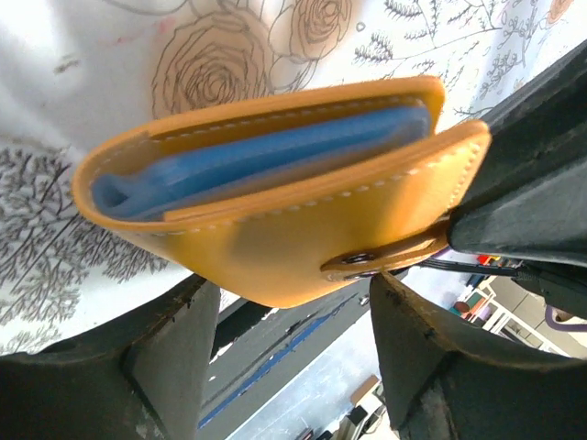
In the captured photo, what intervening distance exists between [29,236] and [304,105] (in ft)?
0.254

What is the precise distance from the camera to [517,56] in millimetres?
252

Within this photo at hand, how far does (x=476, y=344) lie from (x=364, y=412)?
0.667 metres

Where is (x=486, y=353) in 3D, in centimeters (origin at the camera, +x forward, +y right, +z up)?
(6.8, 3.4, -2.3)

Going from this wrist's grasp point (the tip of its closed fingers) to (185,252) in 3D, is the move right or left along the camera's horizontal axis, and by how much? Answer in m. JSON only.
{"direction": "left", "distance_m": 0.022}

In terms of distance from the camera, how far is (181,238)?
7.6 centimetres

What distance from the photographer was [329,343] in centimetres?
32.5

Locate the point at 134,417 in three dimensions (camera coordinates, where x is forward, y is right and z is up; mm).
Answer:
(70, -28, -35)

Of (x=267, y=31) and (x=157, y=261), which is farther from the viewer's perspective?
(x=157, y=261)

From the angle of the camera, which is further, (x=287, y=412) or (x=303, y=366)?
(x=287, y=412)

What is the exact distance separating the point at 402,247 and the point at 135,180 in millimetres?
63

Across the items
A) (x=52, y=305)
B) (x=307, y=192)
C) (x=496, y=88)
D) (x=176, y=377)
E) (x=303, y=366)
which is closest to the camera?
(x=307, y=192)

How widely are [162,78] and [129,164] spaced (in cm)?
3.3

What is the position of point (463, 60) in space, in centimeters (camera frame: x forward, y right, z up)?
(20.5, 8.9, 8.3)

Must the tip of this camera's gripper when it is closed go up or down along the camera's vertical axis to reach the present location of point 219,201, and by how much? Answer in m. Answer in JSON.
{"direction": "up", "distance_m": 0.024}

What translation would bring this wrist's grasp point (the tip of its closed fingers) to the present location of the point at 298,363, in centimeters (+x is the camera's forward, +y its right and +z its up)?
(15.3, 0.4, -9.0)

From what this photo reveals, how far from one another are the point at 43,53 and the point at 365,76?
11.1 centimetres

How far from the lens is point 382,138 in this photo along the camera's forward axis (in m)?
0.074

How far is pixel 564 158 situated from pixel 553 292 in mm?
228

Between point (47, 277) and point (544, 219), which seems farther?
point (47, 277)

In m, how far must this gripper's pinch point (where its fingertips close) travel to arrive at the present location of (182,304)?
0.056

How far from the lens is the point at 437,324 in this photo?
0.288 ft

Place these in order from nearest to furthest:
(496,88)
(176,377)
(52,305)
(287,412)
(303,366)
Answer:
(176,377) < (52,305) < (496,88) < (303,366) < (287,412)

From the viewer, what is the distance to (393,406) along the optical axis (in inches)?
4.20

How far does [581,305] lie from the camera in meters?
0.253

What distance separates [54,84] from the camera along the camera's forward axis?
0.274 ft

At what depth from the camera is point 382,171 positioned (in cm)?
6.8
